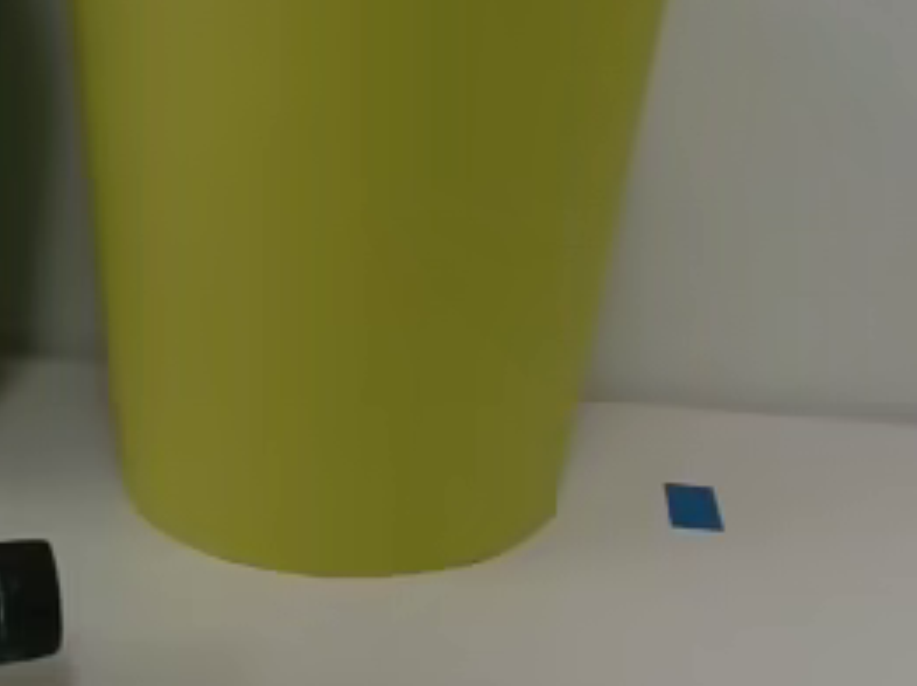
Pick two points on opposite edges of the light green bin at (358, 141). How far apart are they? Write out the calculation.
Physical size ≈ 16.4 cm
Edge pixels: (89, 146), (612, 216)
Apparent size = √((612 − 89)² + (216 − 146)²) = 528 px
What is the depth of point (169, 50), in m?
0.379
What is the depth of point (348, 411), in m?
0.417
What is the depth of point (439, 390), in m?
0.422
